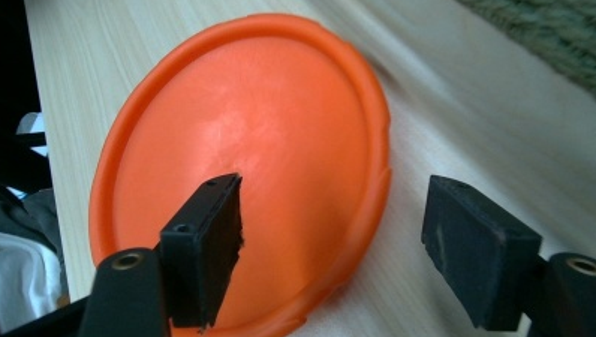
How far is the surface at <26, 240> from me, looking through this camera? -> About 31.9 cm.
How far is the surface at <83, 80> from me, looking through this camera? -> About 25.2 cm.
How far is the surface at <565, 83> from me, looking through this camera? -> About 11.2 cm.
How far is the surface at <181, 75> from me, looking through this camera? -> About 17.5 cm.
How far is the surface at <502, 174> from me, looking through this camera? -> About 11.1 cm.
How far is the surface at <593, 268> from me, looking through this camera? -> About 5.9 cm.
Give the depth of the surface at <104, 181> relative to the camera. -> About 16.9 cm.
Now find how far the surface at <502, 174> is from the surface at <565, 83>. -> About 3.9 cm.
